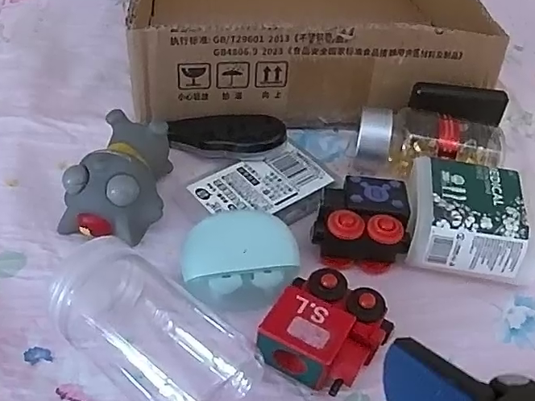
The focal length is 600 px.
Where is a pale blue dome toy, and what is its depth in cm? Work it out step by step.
Position in the image: (241, 260)
Edge pixels: (180, 260), (300, 260)
Apparent size = 300 − 180 = 120 px
Actual size ≈ 5.9 cm
Depth = focal length × actual size / apparent size = 600 × 5.9 / 120 = 29.5 cm
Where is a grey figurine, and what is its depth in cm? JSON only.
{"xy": [116, 191], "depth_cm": 30.8}
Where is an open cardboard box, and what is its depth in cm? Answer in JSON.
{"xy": [313, 54], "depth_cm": 35.7}
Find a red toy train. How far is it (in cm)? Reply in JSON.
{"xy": [321, 332], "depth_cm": 25.4}
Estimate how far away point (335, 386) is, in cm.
25.0
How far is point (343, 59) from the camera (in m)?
0.360
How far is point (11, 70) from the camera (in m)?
0.444
